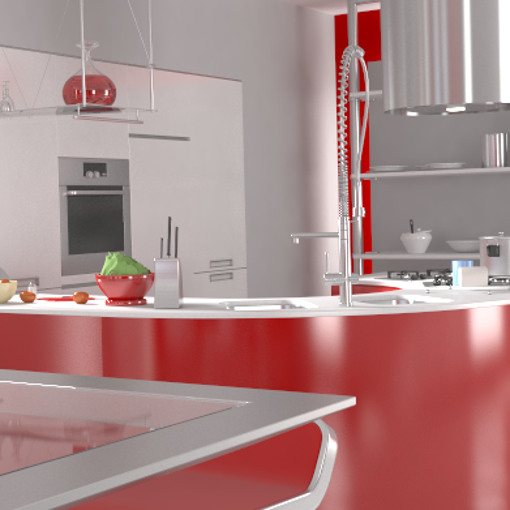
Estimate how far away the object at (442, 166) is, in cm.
706.6
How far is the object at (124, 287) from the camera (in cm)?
438.0
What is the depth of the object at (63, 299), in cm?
473.1
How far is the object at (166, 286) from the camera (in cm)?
418.6
